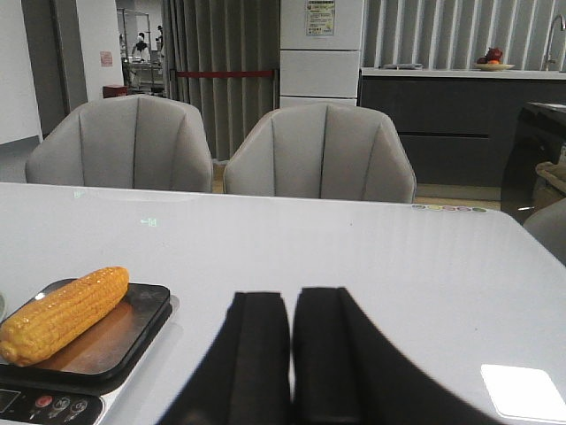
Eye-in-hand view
[request] what depth is the scale at (x=98, y=340) at
Report lengths in cm.
[reply] 38.4 cm.
[request] Is the camera more than 24 cm away from the corn at (x=62, y=313)?
[reply] Yes.
[request] I'd like to know the distance between the surface at (x=429, y=250) and the scale at (x=98, y=340). Report lengths in cm.
[reply] 47.9 cm.
[request] Who is nearer to the camera, the surface at (x=367, y=158) or the surface at (x=227, y=223)?
[reply] The surface at (x=227, y=223).
[request] In three-dimensional space, how far apart are the surface at (x=116, y=297) and the corn at (x=62, y=313), in cm?
[reply] 6.0 cm.
[request] Which one is deeper in the image, the surface at (x=479, y=336) or the surface at (x=285, y=274)?
[reply] The surface at (x=285, y=274).
[request] Depth of the surface at (x=380, y=374) from the viewer, in cm?
[reply] 8.1 cm.
